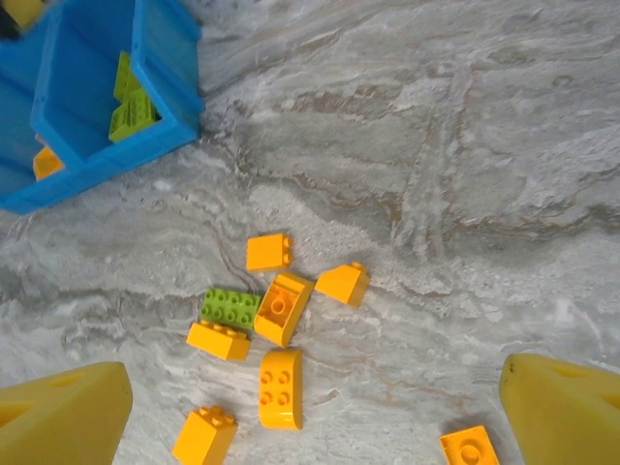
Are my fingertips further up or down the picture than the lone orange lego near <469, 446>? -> up
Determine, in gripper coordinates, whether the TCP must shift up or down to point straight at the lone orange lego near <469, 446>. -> down
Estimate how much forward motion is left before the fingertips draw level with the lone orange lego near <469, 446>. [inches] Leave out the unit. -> 3.9
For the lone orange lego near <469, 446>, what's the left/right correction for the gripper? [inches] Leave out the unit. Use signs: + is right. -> 4.2
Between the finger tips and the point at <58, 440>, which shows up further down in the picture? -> the point at <58, 440>
